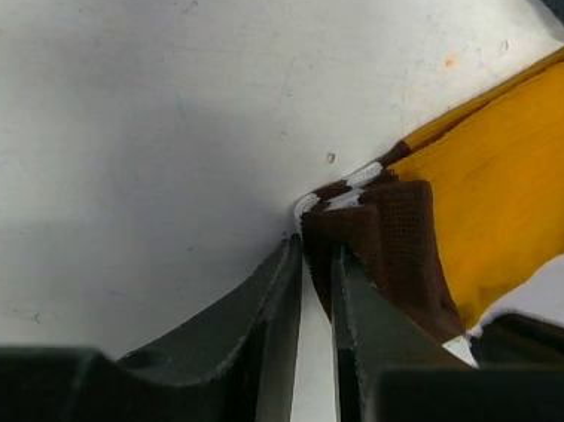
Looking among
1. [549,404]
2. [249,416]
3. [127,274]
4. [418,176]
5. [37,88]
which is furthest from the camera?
[418,176]

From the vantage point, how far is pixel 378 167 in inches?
6.17

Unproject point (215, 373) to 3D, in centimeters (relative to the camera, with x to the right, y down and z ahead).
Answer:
(-0.7, 1.8, 6.7)

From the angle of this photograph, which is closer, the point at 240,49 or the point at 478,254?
the point at 240,49

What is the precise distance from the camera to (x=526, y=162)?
0.18 metres

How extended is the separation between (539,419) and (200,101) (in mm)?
106

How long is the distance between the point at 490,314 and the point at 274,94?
0.13 m

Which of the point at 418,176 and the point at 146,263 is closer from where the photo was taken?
the point at 146,263

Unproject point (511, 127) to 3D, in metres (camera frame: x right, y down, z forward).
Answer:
(0.071, -0.026, 0.173)

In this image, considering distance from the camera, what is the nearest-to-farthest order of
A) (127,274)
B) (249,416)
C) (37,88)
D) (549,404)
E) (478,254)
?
(549,404) → (249,416) → (37,88) → (127,274) → (478,254)

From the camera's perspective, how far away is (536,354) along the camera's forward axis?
6.75 inches

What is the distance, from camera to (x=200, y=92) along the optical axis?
12.5cm

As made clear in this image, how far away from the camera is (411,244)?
148 millimetres

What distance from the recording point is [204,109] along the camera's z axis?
0.13 meters

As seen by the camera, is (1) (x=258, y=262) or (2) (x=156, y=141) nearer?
(2) (x=156, y=141)

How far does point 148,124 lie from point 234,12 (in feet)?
0.10

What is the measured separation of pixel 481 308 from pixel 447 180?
0.184ft

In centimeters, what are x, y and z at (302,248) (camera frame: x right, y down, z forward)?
(0.6, 1.0, 15.5)

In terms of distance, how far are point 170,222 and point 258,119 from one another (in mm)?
31

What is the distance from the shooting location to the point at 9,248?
0.12 metres

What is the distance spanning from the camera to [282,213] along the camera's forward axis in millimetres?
149

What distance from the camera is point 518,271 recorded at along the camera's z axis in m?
0.20

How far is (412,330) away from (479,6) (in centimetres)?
10.4
